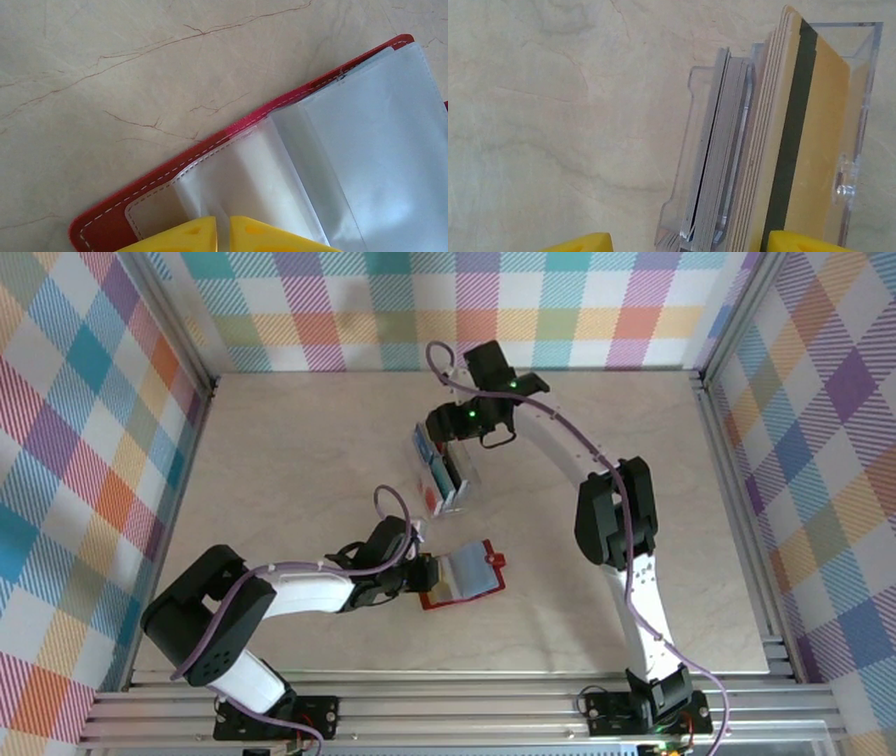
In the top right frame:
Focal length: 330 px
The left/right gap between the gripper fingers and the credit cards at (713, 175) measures 11 millimetres right.
